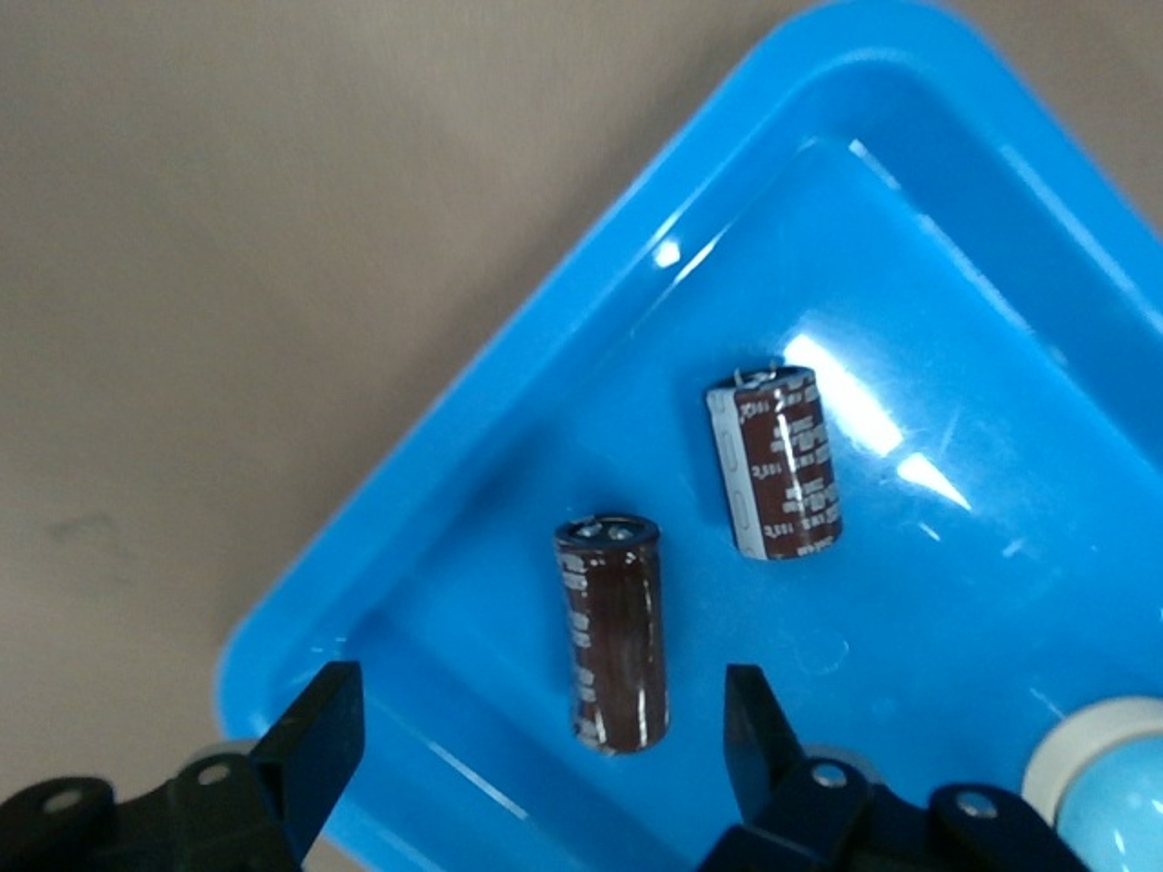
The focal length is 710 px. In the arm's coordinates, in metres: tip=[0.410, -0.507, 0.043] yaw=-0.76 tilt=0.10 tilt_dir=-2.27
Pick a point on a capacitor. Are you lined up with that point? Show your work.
Capacitor: at (607, 553)
Where the gripper would land: (552, 614)
Offset right in the picture ≈ 0.016 m
Offset up in the picture ≈ 0.031 m
Picture right, in the arm's axes = (cos(yaw), sin(yaw)) = (cos(-0.76), sin(-0.76)) = (0.725, -0.689)
Picture up, in the arm's axes = (-sin(yaw), cos(yaw)) = (0.689, 0.725)
Move = offset right × picture right + offset up × picture up = 0.016 × (0.725, -0.689) + 0.031 × (0.689, 0.725) = (0.033, 0.011) m
Goal = tip + move = (0.410, -0.507) + (0.033, 0.011) = (0.443, -0.496) m
Length of the move = √(0.033² + 0.011²) = 0.035 m
Lined up (within 0.02 m)? 0.035 ≥ 0.02, so no
